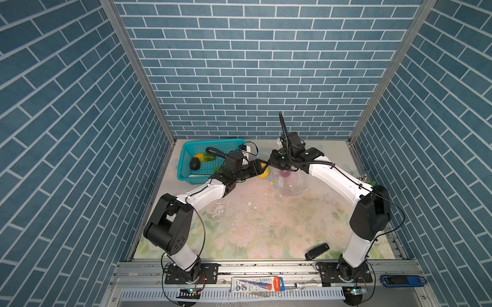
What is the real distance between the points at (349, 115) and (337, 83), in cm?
25.0
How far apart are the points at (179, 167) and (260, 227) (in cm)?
50.4
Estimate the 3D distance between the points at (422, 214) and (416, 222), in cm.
5.2
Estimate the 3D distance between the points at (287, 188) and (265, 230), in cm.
24.5
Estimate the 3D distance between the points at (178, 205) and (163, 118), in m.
0.788
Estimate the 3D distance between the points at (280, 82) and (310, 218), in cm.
69.1
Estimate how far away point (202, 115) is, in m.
1.120
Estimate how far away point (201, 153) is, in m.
1.113
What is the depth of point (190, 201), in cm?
50.1
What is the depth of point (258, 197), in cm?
97.5
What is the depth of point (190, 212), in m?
0.464
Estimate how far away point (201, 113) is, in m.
1.112
